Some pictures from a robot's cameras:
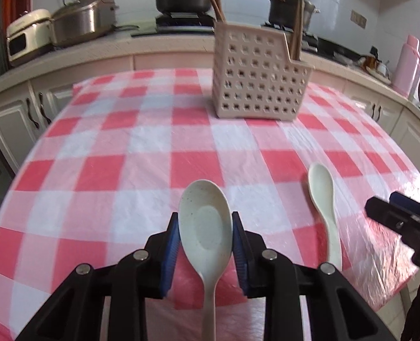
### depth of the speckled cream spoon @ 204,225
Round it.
About 0.12 m from the camera.

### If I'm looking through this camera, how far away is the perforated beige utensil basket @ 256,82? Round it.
Depth: 0.26 m.

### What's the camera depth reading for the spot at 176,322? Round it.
Depth: 0.11 m.

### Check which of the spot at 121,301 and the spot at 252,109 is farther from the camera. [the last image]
That would be the spot at 252,109.

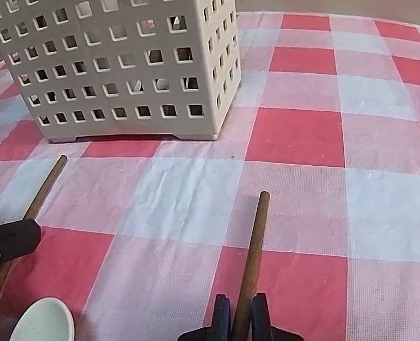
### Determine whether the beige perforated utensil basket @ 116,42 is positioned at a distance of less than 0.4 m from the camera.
yes

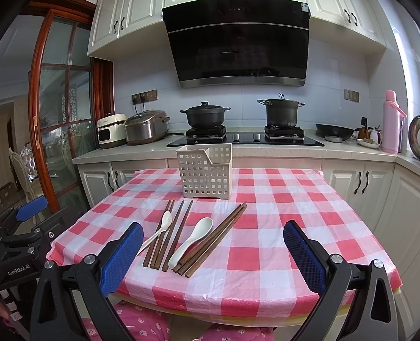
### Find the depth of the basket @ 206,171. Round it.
Estimated at 0.47 m.

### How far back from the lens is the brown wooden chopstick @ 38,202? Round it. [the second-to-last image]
It's roughly 0.20 m from the lens.

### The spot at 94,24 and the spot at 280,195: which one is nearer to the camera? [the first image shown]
The spot at 280,195 is nearer.

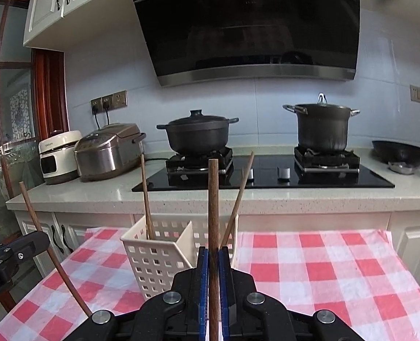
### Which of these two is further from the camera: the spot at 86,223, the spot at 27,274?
The spot at 27,274.

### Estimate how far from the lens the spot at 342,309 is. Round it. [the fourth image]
Around 0.26 m.

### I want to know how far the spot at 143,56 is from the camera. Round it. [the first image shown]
It's about 0.44 m away.

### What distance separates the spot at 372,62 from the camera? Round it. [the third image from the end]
0.27 m.

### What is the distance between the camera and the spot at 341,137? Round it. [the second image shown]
The depth is 0.20 m.

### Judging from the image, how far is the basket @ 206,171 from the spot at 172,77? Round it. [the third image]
Somewhere around 1.11 m.

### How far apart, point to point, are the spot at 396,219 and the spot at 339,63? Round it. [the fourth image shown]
I get 0.70 m.

